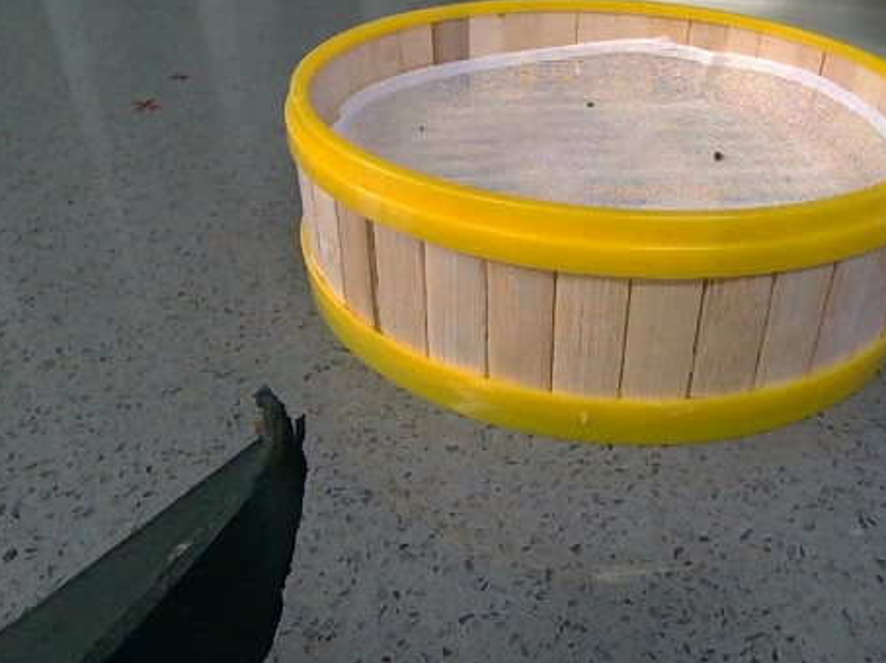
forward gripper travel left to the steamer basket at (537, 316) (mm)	85
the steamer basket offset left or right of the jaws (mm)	12 left
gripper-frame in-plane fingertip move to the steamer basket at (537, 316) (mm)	12 left; 32 down
